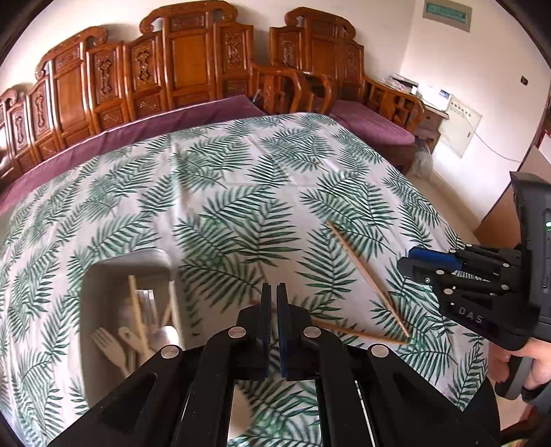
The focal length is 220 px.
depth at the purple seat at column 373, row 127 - 90 cm
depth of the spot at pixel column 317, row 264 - 28 cm
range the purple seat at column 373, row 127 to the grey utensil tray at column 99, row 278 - 112 cm
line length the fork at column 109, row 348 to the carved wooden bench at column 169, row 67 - 120 cm
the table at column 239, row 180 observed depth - 38 cm
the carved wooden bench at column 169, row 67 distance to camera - 80 cm
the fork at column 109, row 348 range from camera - 15 cm
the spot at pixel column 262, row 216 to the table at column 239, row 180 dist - 10 cm
